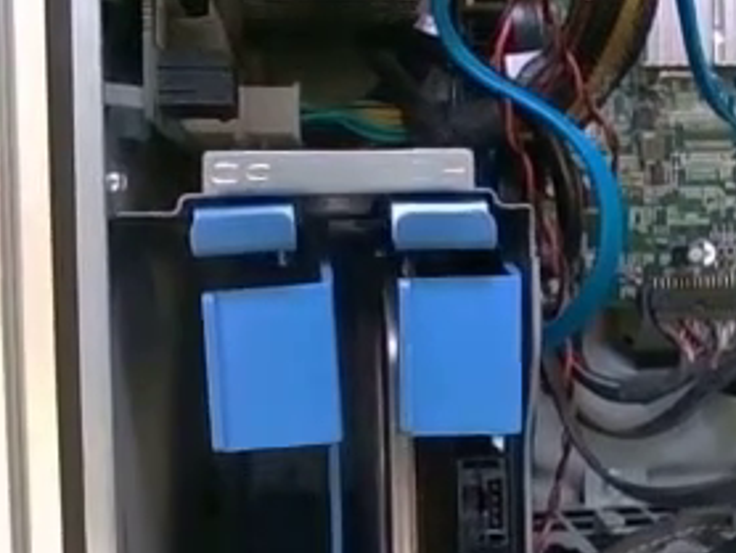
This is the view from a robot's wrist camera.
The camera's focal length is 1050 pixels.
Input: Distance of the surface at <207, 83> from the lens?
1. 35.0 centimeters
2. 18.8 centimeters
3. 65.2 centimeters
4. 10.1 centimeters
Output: 2
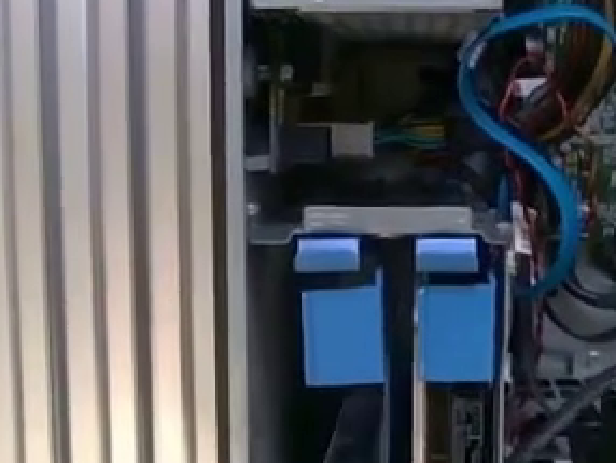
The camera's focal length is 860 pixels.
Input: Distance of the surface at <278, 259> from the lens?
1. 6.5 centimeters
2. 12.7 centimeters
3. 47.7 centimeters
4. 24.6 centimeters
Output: 4
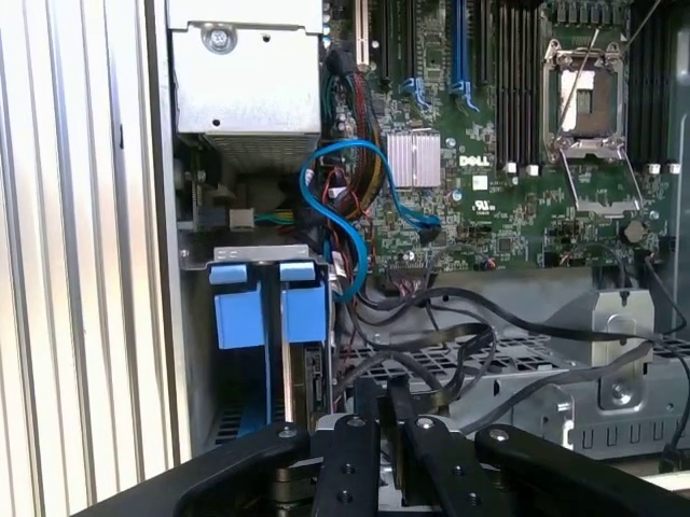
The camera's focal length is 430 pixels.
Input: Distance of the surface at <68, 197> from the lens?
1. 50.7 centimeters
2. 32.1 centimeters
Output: 2
